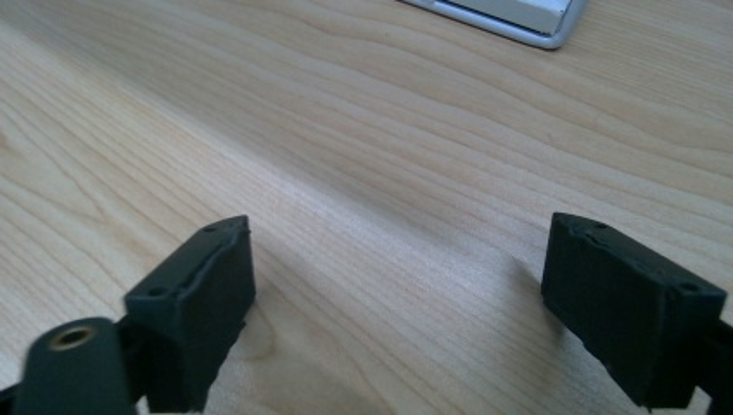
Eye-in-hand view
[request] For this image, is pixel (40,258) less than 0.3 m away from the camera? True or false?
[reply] True
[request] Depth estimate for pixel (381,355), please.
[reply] 0.096 m
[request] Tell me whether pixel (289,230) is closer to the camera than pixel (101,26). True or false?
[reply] True
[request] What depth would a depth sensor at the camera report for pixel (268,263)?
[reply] 0.108 m
